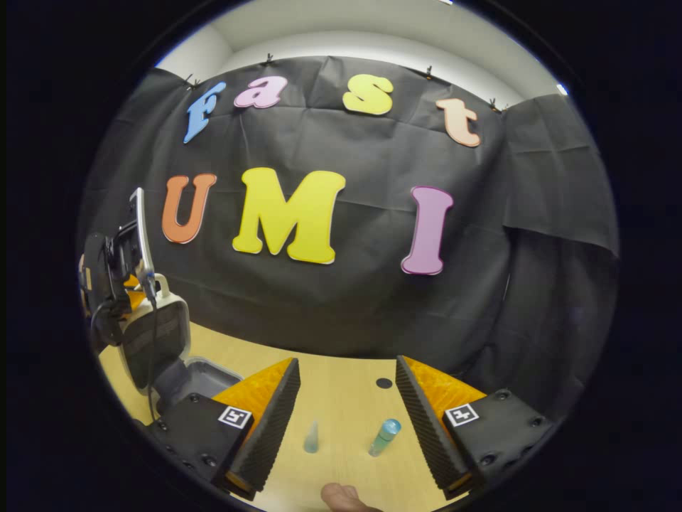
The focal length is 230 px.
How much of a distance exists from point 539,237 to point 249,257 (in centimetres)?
109.8

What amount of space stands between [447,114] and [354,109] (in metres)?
0.401

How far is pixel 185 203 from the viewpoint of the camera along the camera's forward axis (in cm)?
68.9

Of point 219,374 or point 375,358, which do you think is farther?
point 375,358

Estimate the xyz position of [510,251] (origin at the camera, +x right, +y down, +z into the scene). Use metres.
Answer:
(0.717, -0.026, 0.745)

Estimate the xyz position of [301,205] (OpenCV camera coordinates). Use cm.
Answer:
(-11.9, -17.1, 64.9)

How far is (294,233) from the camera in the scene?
661 mm

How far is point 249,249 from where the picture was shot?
0.665 m

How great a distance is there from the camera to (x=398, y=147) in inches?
26.41

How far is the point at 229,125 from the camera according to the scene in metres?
0.655

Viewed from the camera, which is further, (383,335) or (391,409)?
(383,335)

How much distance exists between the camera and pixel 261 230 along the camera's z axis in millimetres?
662

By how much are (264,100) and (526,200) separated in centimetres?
117.0

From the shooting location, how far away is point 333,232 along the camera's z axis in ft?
2.158

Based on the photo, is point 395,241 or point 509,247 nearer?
point 395,241

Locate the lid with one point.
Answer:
(160,333)

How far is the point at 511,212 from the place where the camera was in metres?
0.737

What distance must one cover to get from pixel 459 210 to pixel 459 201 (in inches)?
1.48
